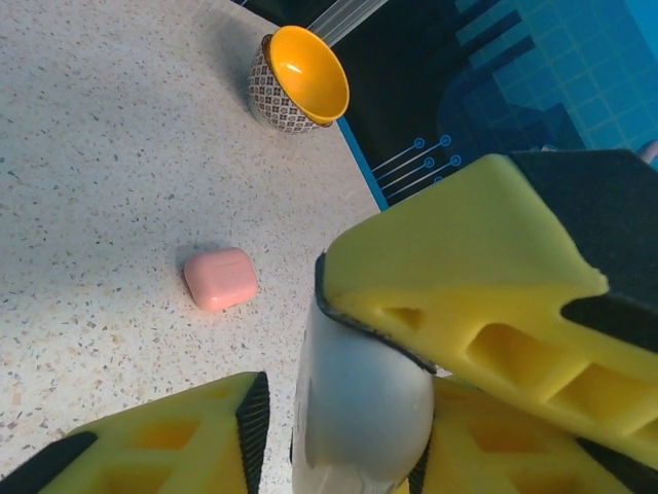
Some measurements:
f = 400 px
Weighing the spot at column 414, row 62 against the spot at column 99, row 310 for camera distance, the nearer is the spot at column 99, row 310.
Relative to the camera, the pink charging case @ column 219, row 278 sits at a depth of 288 millimeters.
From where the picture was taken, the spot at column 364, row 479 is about 66 millimeters away.
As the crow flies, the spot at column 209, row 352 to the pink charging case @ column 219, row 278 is 52 millimeters.
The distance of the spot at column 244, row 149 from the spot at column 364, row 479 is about 388 millimeters.
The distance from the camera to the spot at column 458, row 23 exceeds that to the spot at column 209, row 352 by 333 millimeters.
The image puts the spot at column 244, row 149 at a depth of 416 millimeters.
